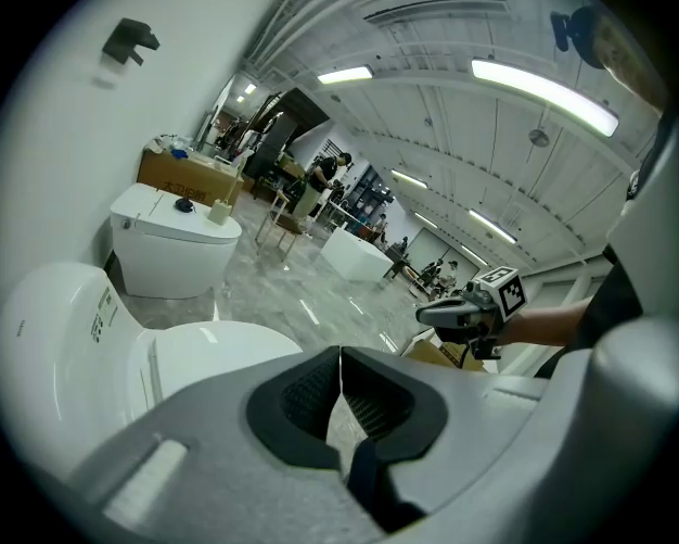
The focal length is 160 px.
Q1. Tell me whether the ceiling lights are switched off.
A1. No, the ceiling lights are on.

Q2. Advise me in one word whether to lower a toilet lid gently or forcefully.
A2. Gently

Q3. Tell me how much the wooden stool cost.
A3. I can't tell the stool's price from a photo.

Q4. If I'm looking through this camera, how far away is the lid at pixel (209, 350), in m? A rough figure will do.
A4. Somewhere near 0.4 meters.

